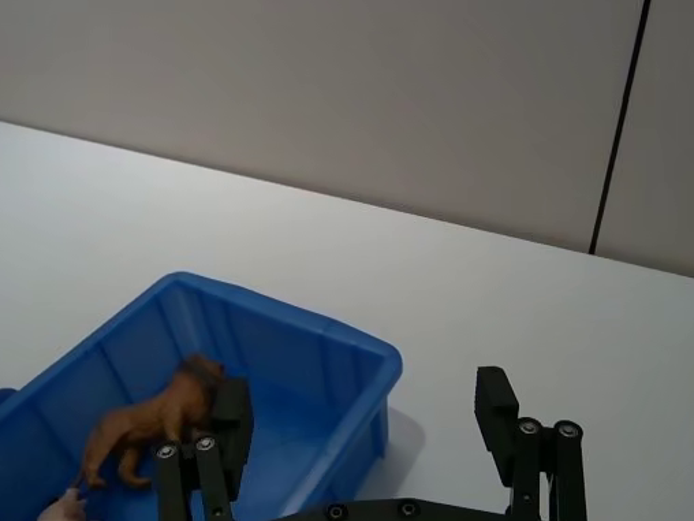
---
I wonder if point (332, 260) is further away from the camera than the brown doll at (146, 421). Yes.
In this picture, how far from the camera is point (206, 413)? Point (206, 413) sits about 33 centimetres away.
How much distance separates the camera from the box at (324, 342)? The box at (324, 342) sits about 31 centimetres away.
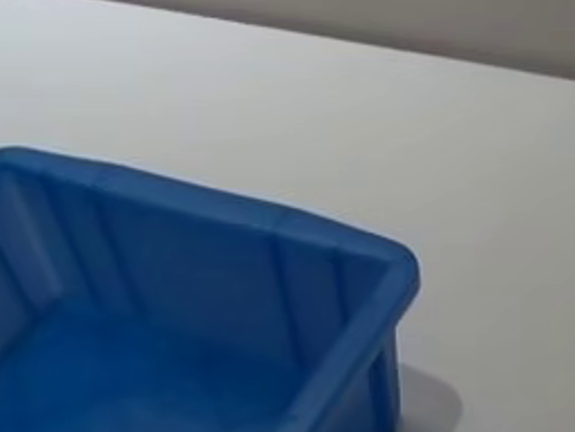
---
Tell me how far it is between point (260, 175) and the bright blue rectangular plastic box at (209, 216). Just about 14 centimetres.
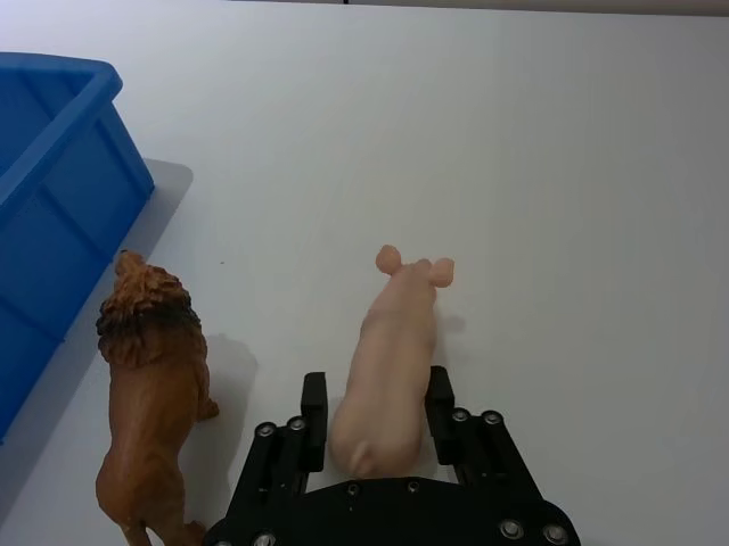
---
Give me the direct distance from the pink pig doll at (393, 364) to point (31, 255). They're about 16 centimetres apart.
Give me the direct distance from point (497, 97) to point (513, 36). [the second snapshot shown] That's roughly 4 centimetres.
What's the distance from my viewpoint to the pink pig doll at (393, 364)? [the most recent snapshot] Looks like 16 centimetres.
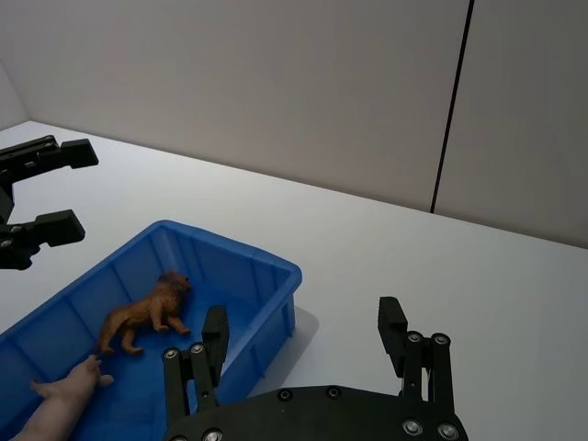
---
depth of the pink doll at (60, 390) It's about 28 centimetres away.
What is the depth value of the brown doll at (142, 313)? The brown doll at (142, 313) sits about 33 centimetres away.
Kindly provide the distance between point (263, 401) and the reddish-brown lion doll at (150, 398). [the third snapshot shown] Looks like 6 centimetres.
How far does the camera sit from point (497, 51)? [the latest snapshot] 35 centimetres or so.
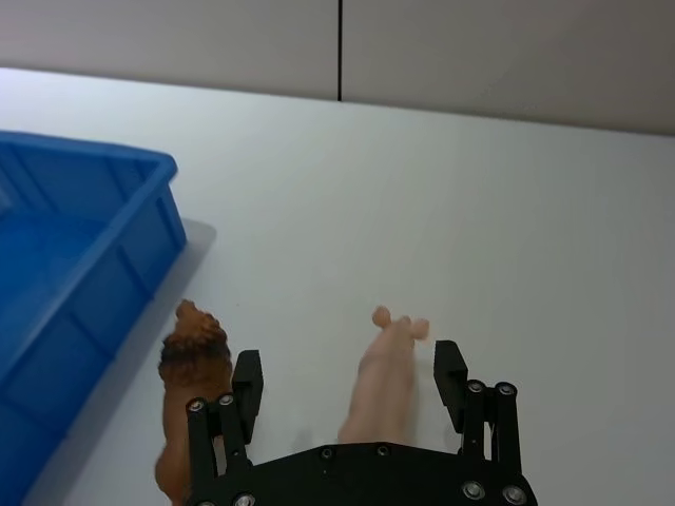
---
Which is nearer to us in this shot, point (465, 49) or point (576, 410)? Point (576, 410) is the nearer one.
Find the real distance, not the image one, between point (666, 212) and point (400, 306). Straight line: 24 centimetres.
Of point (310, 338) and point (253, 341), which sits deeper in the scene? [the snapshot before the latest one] Point (310, 338) is deeper.
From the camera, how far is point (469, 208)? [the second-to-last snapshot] Close to 45 centimetres.
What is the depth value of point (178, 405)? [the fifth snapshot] Approximately 18 centimetres.
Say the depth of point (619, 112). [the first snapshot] 39 centimetres.
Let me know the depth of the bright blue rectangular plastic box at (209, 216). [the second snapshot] It's 30 centimetres away.
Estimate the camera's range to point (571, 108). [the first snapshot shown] It's about 40 centimetres away.
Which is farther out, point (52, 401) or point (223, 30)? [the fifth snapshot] It would be point (223, 30).
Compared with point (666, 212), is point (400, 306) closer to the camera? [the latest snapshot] Yes.
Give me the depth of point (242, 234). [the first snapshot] It's 53 centimetres away.
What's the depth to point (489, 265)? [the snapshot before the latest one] It's 39 centimetres away.
